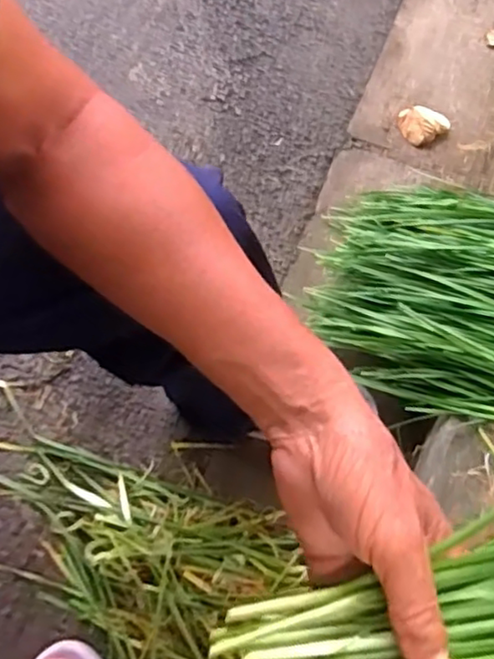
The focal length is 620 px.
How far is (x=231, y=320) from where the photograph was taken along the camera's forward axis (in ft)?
1.14

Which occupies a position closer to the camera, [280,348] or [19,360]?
[280,348]

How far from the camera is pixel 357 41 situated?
3.329 feet

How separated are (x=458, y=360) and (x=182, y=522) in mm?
379

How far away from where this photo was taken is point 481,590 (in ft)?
1.07

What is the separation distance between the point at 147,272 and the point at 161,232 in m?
0.02

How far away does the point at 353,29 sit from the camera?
3.345 ft

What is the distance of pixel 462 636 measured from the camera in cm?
32.4

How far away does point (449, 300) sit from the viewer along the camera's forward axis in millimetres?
770

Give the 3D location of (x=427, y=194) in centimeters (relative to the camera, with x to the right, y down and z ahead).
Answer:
(26.1, -19.3, 84.9)

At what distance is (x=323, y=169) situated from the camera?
96.1 cm

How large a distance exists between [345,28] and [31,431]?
80.1 cm

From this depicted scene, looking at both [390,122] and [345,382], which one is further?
[390,122]

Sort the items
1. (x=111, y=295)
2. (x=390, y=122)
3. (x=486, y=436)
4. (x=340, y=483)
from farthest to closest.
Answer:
(x=390, y=122) → (x=486, y=436) → (x=111, y=295) → (x=340, y=483)

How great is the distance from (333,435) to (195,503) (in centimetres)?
54.1

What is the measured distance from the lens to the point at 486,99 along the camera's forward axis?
947 mm

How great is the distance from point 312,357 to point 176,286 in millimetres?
83

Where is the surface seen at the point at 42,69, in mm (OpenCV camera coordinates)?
(-104, -134, 313)

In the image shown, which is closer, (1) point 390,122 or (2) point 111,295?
(2) point 111,295

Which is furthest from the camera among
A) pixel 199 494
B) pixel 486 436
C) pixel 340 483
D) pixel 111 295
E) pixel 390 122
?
pixel 390 122

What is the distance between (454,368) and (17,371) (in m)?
0.56

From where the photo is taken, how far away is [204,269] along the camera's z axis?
0.35m

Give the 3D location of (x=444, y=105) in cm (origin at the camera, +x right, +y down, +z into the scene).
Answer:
(33.8, -37.9, 97.4)
